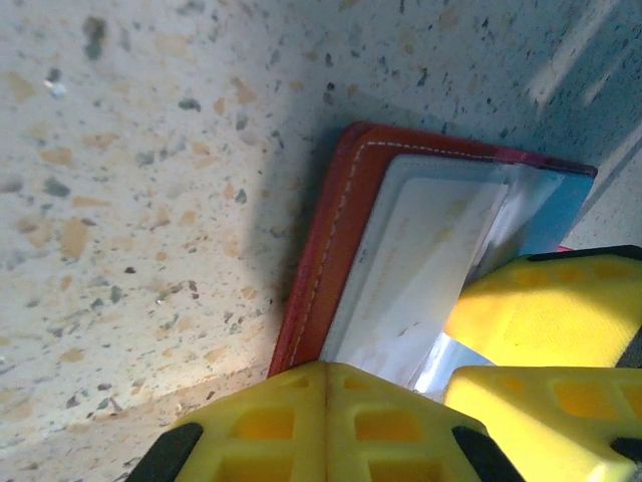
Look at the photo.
Question: What is the depth value of the pale card at [421, 261] (centimetres)?
Answer: 10.0 cm

Question: What is the depth value of the spot at pixel [186, 273] (centimetres)?
Answer: 6.5 cm

Question: What is the depth value of the spot at pixel [132, 169] (centimetres)?
Answer: 5.1 cm

Question: What is the depth value of the spot at pixel [313, 202] (centimetres)?
Answer: 7.6 cm

Question: What is the depth value of the spot at pixel [204, 295] (centimetres)?
Answer: 6.9 cm

Question: What is the depth value of the spot at pixel [286, 303] (centimetres)?
Answer: 8.5 cm

Question: How far away does the spot at pixel [427, 336] sit from the point where this was shot (centimetres)?
Answer: 12.8 cm

Question: what's the real distance the spot at pixel [592, 279] to the pale card at [421, 261]
Measure in centimetres.
Answer: 6.5 cm

